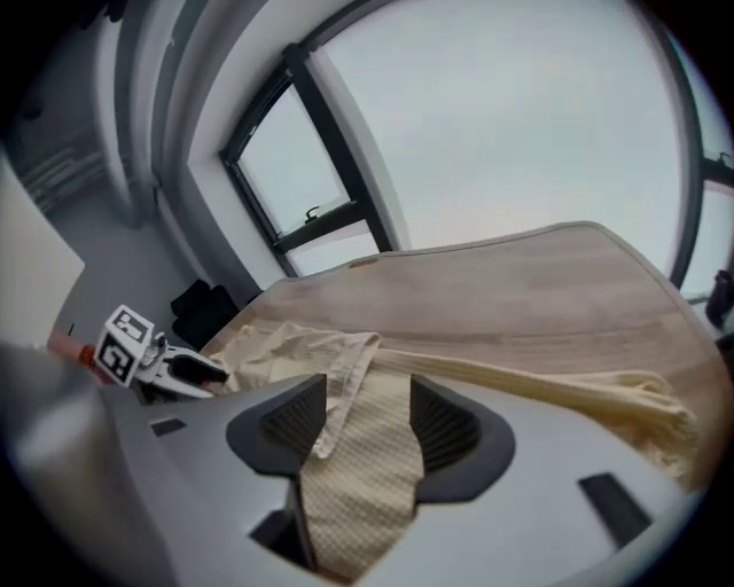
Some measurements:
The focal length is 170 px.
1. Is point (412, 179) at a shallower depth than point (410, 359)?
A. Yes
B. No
B
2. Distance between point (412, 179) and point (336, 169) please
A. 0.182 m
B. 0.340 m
B
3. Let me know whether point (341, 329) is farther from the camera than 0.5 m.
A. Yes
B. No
B
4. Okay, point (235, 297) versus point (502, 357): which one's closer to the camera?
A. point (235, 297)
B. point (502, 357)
B
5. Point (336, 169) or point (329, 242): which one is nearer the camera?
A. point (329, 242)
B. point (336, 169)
B
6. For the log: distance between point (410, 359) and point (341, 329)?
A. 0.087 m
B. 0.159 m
B
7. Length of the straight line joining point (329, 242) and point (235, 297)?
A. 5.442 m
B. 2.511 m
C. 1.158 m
C
